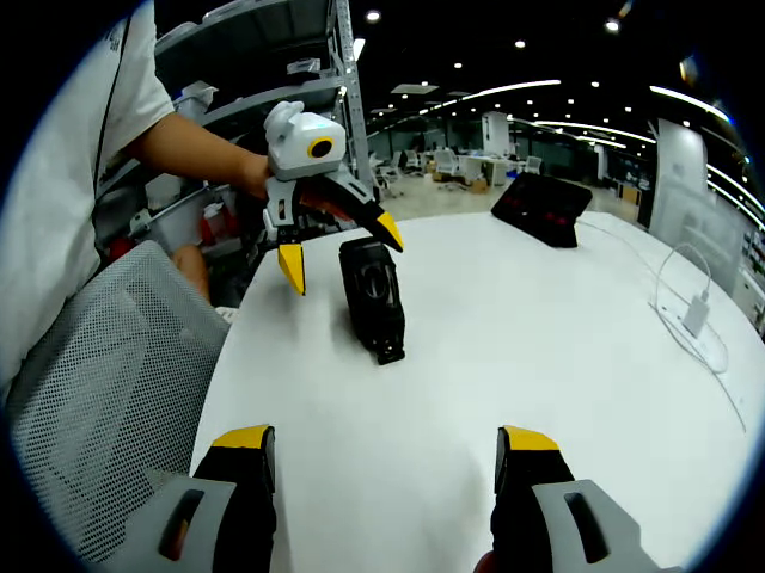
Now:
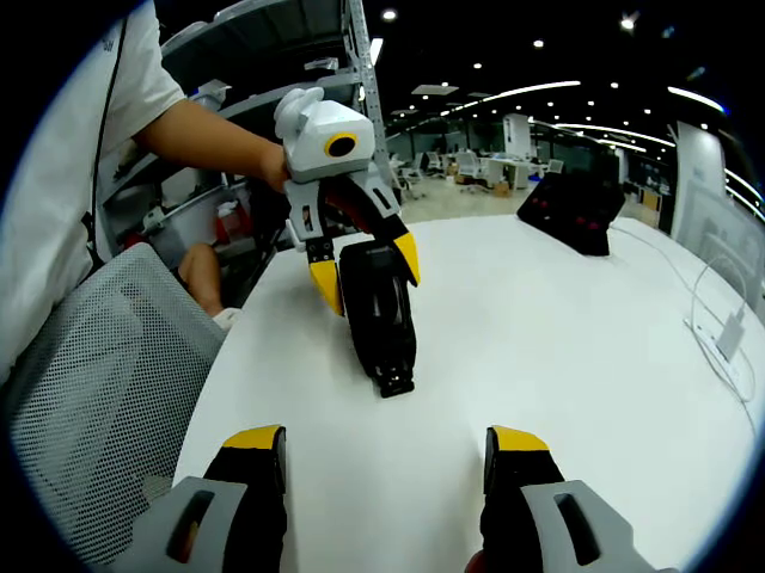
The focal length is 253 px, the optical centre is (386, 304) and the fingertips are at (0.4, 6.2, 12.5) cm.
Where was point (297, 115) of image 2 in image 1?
[284, 123]
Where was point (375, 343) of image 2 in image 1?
[372, 320]
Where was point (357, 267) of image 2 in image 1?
[356, 259]
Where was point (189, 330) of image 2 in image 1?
[196, 323]
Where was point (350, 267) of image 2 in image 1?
[349, 259]
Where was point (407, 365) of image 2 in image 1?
[398, 338]
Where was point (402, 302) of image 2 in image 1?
[393, 285]
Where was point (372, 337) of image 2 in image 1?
[369, 315]
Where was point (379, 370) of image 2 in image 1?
[375, 341]
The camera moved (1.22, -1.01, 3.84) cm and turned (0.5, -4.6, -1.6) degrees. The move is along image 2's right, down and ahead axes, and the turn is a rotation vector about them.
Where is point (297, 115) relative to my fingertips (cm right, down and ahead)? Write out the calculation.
Match in image 1: (284, 123)
Lens distortion: too large to triangulate
Depth by eye ≈ 15.2 cm
Right of the camera ≈ -7.2 cm
Down from the camera ≈ -15.2 cm
Offset = (right, down, depth) − fingertips = (-7.2, -15.2, 15.2) − (0.4, 6.2, 12.5) = (-7.6, -21.4, 2.7) cm
Between the fingers? no
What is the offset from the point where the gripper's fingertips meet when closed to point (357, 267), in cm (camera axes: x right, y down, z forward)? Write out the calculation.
Match in image 1: (356, 259)
Lens distortion: small
With the camera's turn undone = (356, 259) rotated by (-0.5, 4.6, 1.6) degrees = (378, 261)
Disparity in x = 378 − 357 = 21 px
Pixels from centre = 378 − 386 = -8 px
Depth = (focal length × move right − pixels from centre × move ahead) / disparity = (253 × 1.22 − (-8) × 3.84) / 21 = (308.66 − (-30.72)) / 21 = 339.38 / 21 = 16.2 cm
Right of the camera = (x − centre x) × depth / focal length = (357 − 386) × 16.2 / 253 = -1.9 cm
Down from the camera = (y − centre y) × depth / focal length = (267 − 304) × 16.2 / 253 = -2.4 cm
Offset = (right, down, depth) − fingertips = (-1.9, -2.4, 16.2) − (0.4, 6.2, 12.5) = (-2.3, -8.6, 3.7) cm
Between the fingers? no
